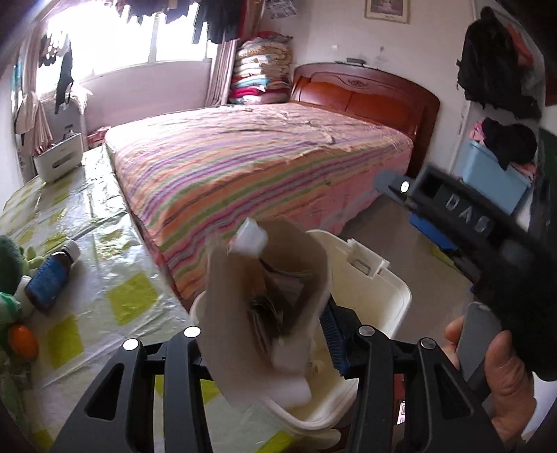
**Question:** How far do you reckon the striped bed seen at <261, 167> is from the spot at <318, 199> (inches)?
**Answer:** 9.3 inches

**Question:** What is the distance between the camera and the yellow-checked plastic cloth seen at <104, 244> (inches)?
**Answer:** 9.5 inches

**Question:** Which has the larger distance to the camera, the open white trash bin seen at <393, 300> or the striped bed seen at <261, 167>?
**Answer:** the striped bed

